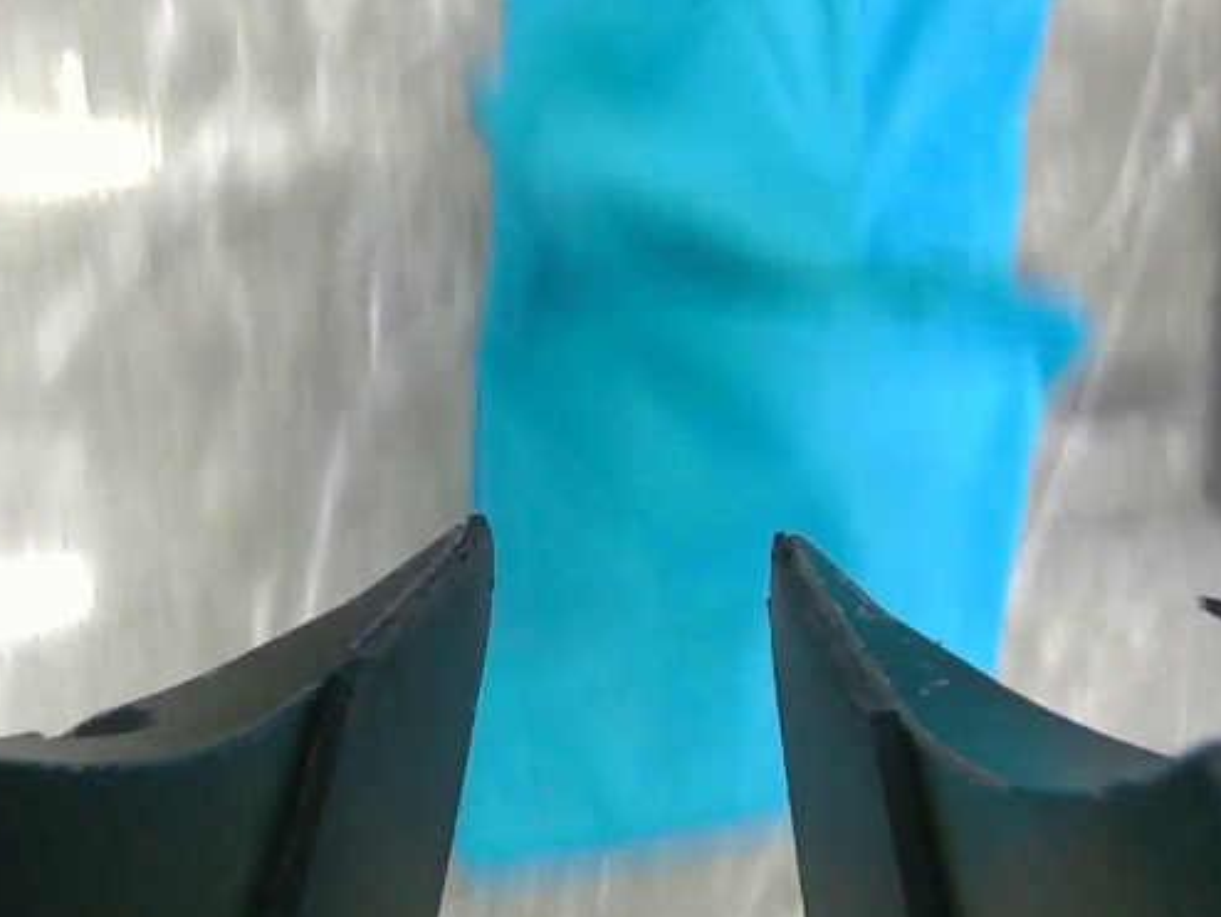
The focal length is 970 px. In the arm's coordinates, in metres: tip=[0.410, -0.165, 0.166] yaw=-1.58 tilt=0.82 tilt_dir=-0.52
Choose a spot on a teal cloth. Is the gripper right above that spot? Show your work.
Teal cloth: at (762, 325)
Spot straight below the gripper: (407, 404)
Gap right in the picture ≈ 0.111 m
Gap up in the picture ≈ 0.021 m
Picture right, in the arm's axes = (cos(yaw), sin(yaw)) = (cos(-1.58), sin(-1.58)) = (-0.009, -1.000)
Picture up, in the arm's axes = (-sin(yaw), cos(yaw)) = (1.000, -0.009)
Move = gap right * picture right + gap up * picture up = 0.111 * (-0.009, -1.000) + 0.021 * (1.000, -0.009) = (0.020, -0.111) m
New position = tip + move = (0.410, -0.165) + (0.020, -0.111) = (0.430, -0.276) m
Distance to move = sqrt(0.020^2 + (-0.111)^2) = 0.113 m
Lined up (within 0.02 m)? 0.113 >= 0.02, so no
